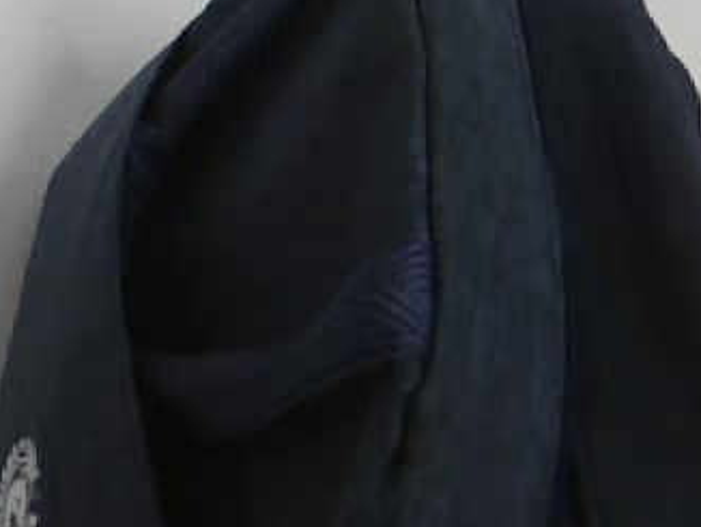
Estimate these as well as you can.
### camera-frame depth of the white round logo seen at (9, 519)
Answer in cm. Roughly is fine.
Roughly 25 cm from the viewpoint.

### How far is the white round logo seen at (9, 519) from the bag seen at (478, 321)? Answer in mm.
137 mm

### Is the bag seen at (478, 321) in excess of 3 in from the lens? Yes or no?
yes

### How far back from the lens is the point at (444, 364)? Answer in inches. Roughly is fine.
Approximately 7 in.

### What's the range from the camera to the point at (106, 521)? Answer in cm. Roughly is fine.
22 cm from the camera.

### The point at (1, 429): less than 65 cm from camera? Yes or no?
yes

